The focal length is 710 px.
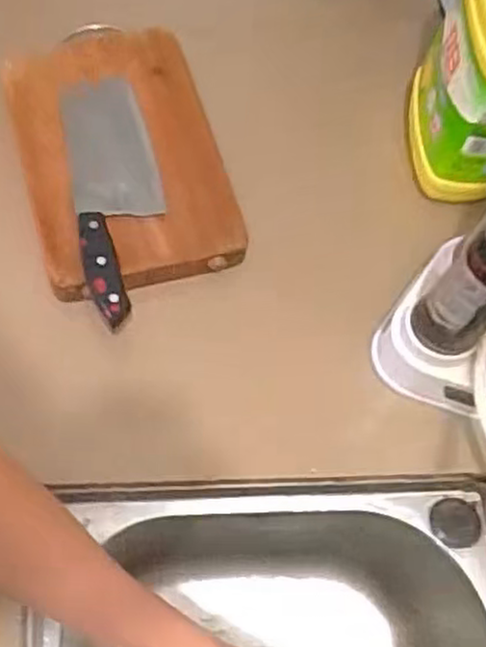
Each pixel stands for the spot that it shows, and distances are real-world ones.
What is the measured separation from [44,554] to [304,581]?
354 mm

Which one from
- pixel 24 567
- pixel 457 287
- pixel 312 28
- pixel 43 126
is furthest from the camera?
pixel 312 28

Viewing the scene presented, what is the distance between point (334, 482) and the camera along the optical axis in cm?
58.9

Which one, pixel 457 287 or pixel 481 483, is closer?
pixel 457 287

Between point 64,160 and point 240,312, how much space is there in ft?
0.721

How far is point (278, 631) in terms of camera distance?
27.34 inches

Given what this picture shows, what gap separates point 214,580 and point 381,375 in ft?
0.849

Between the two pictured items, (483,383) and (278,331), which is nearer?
(483,383)

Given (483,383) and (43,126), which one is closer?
(483,383)

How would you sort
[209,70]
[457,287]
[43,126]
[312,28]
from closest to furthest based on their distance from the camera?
[457,287], [43,126], [312,28], [209,70]

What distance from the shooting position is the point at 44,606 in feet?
1.406

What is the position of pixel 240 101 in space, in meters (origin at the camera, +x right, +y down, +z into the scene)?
(-0.011, -0.315, 1.046)

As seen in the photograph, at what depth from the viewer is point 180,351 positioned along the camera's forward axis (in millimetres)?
679

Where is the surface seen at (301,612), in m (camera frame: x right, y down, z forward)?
(0.053, 0.281, 0.698)

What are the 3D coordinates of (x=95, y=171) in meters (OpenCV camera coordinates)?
(-0.138, -0.140, 0.653)

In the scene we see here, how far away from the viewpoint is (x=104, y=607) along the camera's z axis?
439 millimetres

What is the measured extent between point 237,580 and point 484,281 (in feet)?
1.234

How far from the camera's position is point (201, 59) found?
1.010m

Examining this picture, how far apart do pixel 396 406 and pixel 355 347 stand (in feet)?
0.200

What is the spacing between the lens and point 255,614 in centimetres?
69.4

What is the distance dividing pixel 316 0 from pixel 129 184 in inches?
15.02

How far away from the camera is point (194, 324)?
0.682 metres

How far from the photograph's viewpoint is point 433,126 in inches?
25.97
